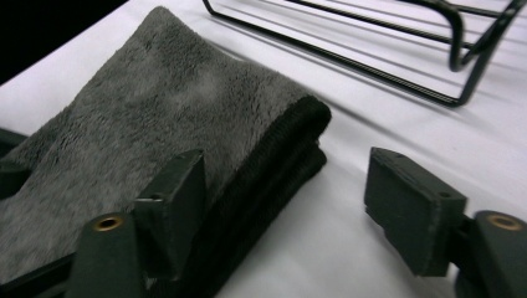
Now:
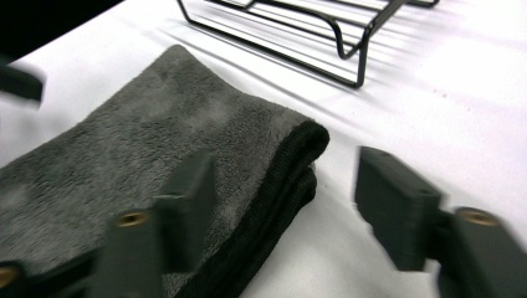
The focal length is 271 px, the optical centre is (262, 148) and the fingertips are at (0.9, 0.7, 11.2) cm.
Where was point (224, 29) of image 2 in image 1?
[257, 22]
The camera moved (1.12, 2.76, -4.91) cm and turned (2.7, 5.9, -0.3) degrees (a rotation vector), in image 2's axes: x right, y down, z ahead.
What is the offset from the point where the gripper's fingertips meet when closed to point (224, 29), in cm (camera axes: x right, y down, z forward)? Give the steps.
Match in image 1: (257, 22)
Lens distortion: small
Without the rotation = (257, 22) rotated by (-2.7, -5.9, 0.3) degrees = (230, 36)
Shift in y = 36 - 29 = 7 px, too small to triangulate
Depth by eye ~ 25.8 cm
Right of the camera ~ -3.7 cm
Down from the camera ~ -11.5 cm
From the fingertips = (right, down, depth) - fingertips = (-3.7, -11.5, 25.8) - (0.9, 0.7, 11.2) = (-4.6, -12.2, 14.6) cm
Between the fingers? no
